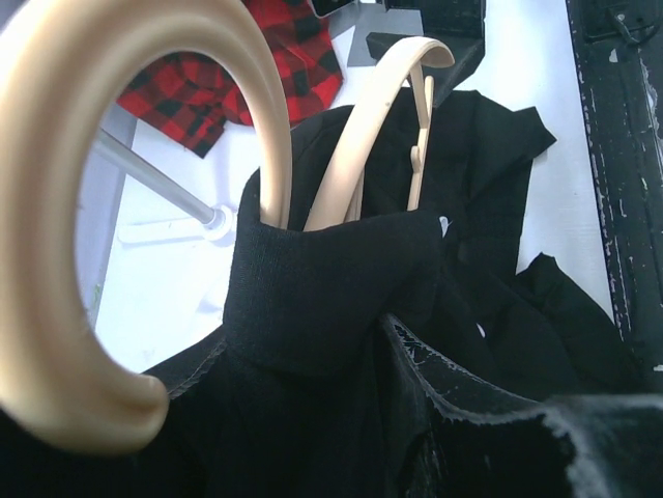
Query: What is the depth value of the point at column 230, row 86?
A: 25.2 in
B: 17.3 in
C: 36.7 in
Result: A
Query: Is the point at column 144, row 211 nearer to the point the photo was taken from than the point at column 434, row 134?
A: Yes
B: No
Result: B
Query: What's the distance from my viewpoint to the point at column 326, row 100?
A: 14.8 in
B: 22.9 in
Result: B
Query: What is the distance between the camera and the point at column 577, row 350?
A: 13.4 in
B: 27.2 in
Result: A
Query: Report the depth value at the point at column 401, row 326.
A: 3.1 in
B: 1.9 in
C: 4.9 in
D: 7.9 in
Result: C
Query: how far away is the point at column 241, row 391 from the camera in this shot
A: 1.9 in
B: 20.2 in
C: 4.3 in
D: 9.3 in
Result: C
